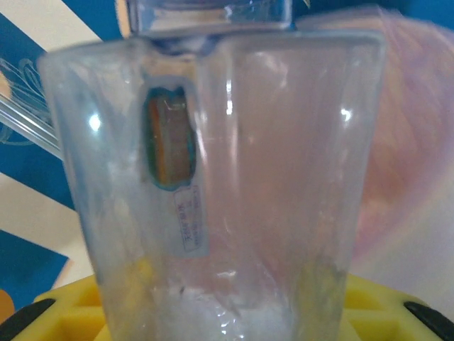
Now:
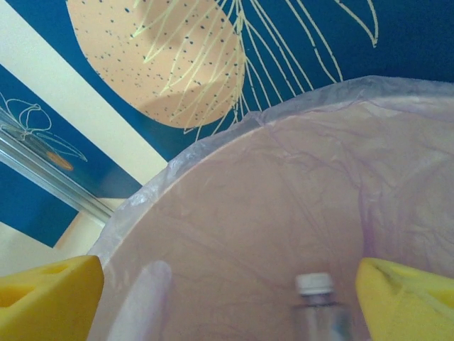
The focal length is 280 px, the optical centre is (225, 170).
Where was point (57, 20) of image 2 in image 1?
[108, 18]
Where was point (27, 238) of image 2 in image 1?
[71, 211]
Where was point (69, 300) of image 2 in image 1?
on the gripper
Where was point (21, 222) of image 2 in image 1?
[65, 198]
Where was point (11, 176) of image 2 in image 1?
[53, 161]
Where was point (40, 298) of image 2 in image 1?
on the gripper
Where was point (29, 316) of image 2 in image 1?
on the gripper
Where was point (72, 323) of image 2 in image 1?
on the gripper
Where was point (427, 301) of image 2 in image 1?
on the gripper
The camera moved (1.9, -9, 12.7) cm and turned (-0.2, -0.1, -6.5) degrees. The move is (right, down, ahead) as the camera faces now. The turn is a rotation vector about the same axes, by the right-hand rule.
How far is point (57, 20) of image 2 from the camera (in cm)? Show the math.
Same point in image 1: (108, 18)
Lens distortion: small
Without the rotation = (108, 18) rotated by (0.2, 0.1, 6.5) degrees = (126, 5)
Shift in x = 126 − 57 = 69 px
Pixels from centre = 126 − 225 = -99 px
Depth = (focal length × move right − pixels from centre × move ahead) ÷ shift = (280 × 1.9 − (-99) × 12.7) ÷ 69 = (532 − (-1257.3)) ÷ 69 = 1789.3 ÷ 69 = 25.9 cm
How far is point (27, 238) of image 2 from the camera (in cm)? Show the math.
Same point in image 1: (71, 211)
Lens distortion: small
Without the rotation = (71, 211) rotated by (0.2, 0.1, 6.5) degrees = (68, 192)
Shift in y = 192 − 238 = -46 px
Pixels from centre = 192 − 170 = 22 px
Depth = (focal length × move down − pixels from centre × move ahead) ÷ shift = (280 × (-9) − 22 × 12.7) ÷ (-46) = (-2520 − 279.4) ÷ (-46) = -2799.4 ÷ (-46) = 60.9 cm
